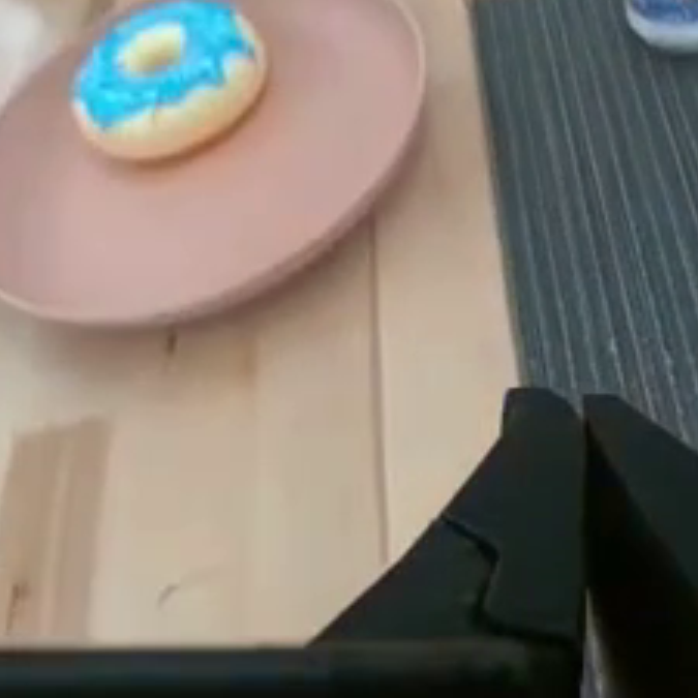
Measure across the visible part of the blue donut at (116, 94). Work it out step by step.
True size ≈ 7.3 cm
Edges: (76, 93), (241, 22)
Apparent size = sqrt((241 - 76)^2 + (93 - 22)^2) = 180 px
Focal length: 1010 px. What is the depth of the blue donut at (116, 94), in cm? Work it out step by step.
Distance from the camera = focal length * true size / apparent size = 1010 * 7.3 / 180 = 41.0 cm
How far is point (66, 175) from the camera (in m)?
0.415
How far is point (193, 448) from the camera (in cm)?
32.6
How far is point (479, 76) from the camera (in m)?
0.406
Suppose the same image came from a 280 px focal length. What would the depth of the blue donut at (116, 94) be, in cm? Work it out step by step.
Distance from the camera = focal length * true size / apparent size = 280 * 7.3 / 180 = 11.4 cm
